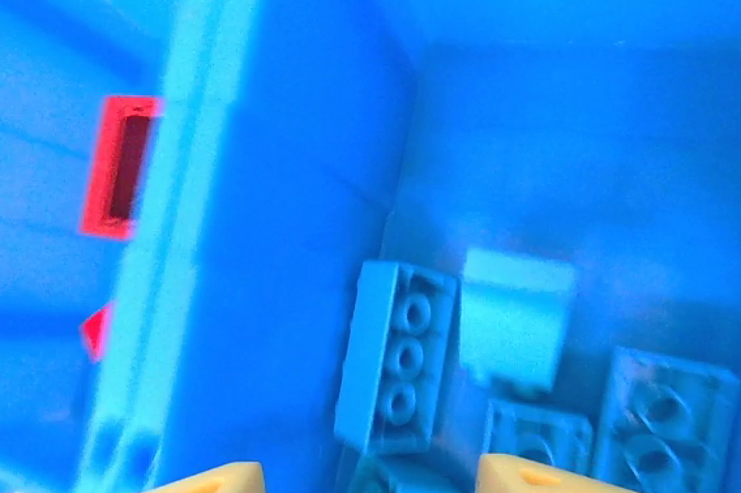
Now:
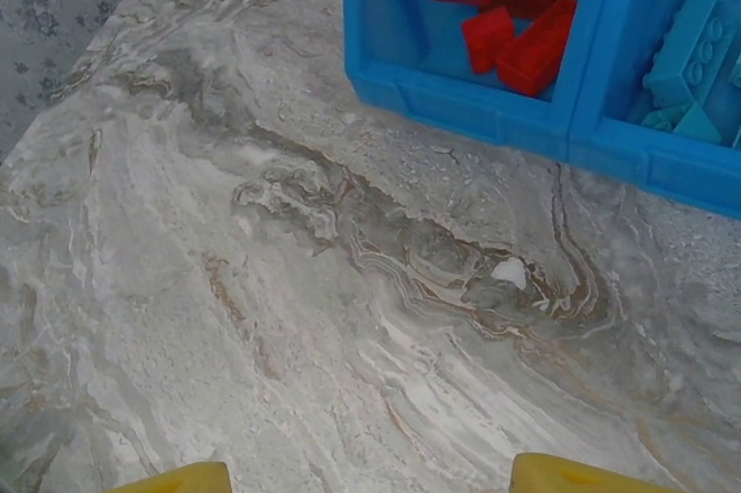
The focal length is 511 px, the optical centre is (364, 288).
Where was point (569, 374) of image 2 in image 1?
out of view
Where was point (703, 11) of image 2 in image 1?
[382, 304]
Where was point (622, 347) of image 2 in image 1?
out of view
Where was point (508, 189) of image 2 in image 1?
out of view
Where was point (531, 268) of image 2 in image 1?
out of view
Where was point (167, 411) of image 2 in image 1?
out of view
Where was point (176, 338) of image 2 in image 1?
out of view
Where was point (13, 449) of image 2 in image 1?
out of view
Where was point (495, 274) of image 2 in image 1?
out of view
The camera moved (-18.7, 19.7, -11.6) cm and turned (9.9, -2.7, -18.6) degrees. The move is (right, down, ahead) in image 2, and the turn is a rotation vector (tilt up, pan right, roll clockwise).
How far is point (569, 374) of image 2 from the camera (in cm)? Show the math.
Same point in image 1: out of view, so can't triangulate
Depth ≈ 27.8 cm
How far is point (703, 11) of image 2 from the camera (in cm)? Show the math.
Same point in image 1: (382, 304)
Lens distortion: small
Without the rotation = (382, 304) rotated by (-9.9, 2.7, 18.6) degrees = (386, 401)
Parallax in y = 401 - 11 = 390 px
Pixels from centre = 401 - 288 = 113 px
Depth = (focal length · move down - pixels from centre · move ahead) / parallax = (511 · 19.7 - 113 · (-11.6)) / 390 = (10066.7 - (-1310.8)) / 390 = 11377.5 / 390 = 29.2 cm
